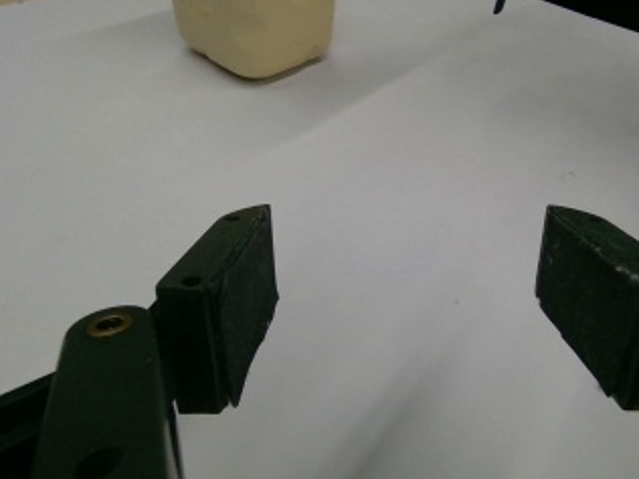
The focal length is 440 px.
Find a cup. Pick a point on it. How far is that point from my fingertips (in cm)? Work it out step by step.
Where the fingertips would meet: pixel (399, 217), depth ≈ 10.8 cm
Cup: pixel (255, 29), depth ≈ 24.7 cm
Ahead = object depth - fingertip depth = 24.7 - 10.8 = 13.9 cm
Right of the fingertips ≈ -7.5 cm
Down from the fingertips ≈ -11.3 cm
Total distance = sqrt(ahead^2 + right^2 + down^2) = sqrt(13.9^2 + (-7.5)^2 + (-11.3)^2) = 19.4 cm
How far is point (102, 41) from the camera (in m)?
0.288
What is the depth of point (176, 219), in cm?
19.3
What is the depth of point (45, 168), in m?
0.203
